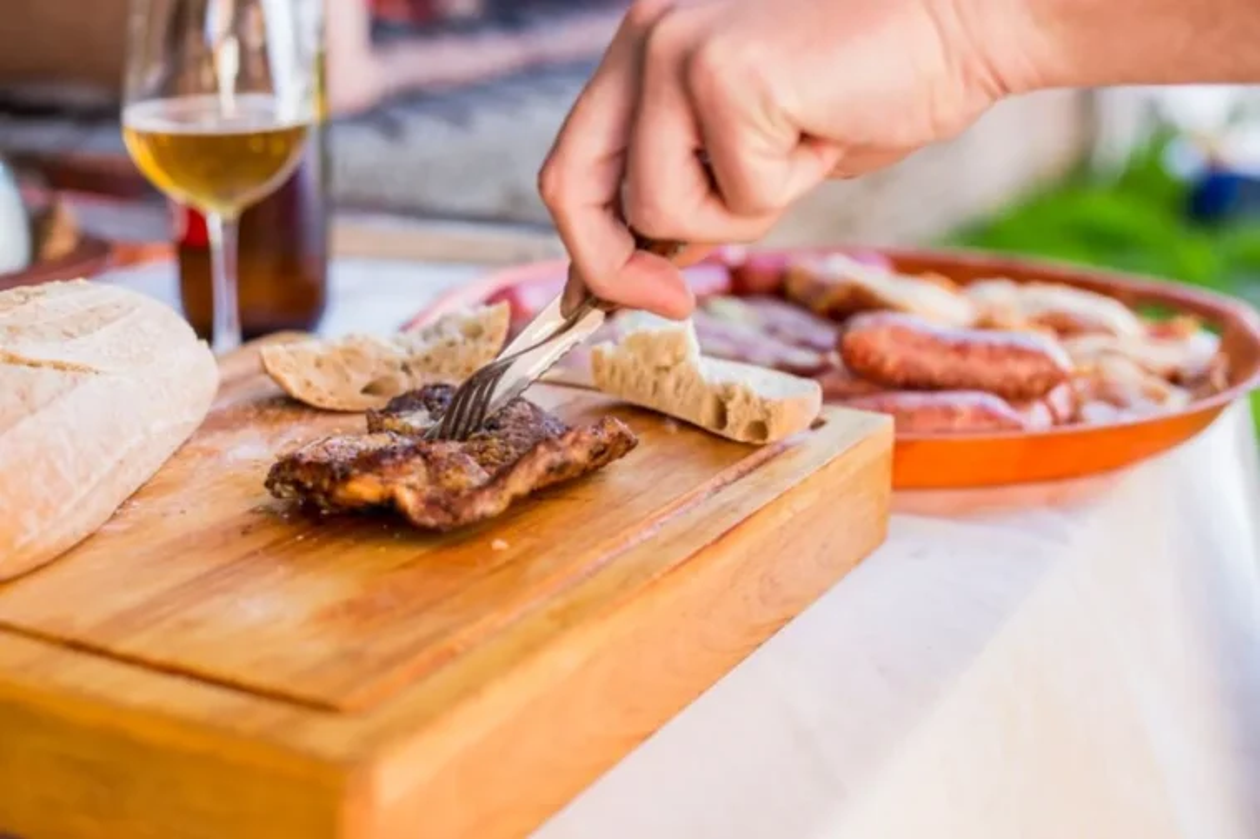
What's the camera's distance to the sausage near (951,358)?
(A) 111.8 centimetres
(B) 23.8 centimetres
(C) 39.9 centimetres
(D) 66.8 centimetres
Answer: (A) 111.8 centimetres
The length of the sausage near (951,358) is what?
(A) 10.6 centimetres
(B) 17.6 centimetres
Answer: (A) 10.6 centimetres
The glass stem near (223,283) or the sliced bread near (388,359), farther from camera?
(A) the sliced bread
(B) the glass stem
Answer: (B) the glass stem
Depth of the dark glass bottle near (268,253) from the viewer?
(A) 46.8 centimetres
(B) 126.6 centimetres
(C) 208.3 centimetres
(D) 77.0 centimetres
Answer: (B) 126.6 centimetres
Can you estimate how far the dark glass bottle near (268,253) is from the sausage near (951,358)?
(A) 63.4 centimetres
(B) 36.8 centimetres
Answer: (B) 36.8 centimetres
